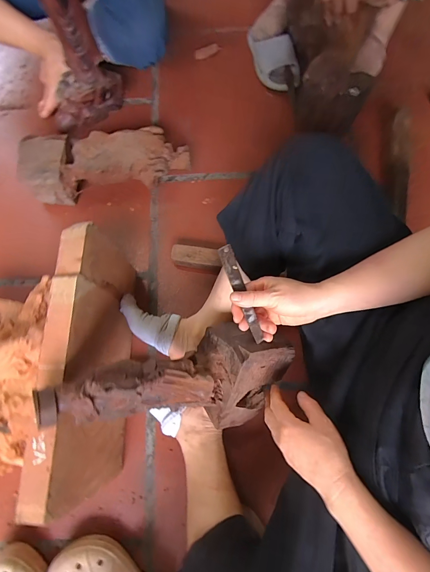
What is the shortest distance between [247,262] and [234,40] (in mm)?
770

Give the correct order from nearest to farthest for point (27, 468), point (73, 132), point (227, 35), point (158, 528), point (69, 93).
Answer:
point (27, 468)
point (158, 528)
point (69, 93)
point (73, 132)
point (227, 35)

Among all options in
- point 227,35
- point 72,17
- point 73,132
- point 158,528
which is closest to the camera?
point 158,528

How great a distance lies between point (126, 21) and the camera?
586 millimetres

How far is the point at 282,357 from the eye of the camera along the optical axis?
0.446 meters

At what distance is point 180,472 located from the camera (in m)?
0.548

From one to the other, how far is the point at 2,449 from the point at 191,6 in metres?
1.472

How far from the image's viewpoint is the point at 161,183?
75.2cm

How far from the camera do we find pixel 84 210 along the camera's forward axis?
71.5 centimetres

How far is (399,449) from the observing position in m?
0.289

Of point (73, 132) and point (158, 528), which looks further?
point (73, 132)

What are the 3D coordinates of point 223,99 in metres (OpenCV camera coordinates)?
(0.024, -0.529, 0.856)

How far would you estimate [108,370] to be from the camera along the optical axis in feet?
1.231

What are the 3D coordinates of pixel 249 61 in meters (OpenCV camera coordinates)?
(0.094, -0.616, 0.835)

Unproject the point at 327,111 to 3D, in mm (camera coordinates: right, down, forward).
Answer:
(250, -387, 673)

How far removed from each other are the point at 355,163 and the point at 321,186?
62 mm

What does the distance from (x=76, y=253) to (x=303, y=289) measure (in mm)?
339

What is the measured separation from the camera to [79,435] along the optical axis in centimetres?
41.3

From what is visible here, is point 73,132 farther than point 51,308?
Yes

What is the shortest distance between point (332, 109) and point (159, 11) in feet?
1.355

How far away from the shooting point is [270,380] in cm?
46.4

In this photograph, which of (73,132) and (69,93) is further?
(73,132)

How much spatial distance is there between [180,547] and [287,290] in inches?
18.89
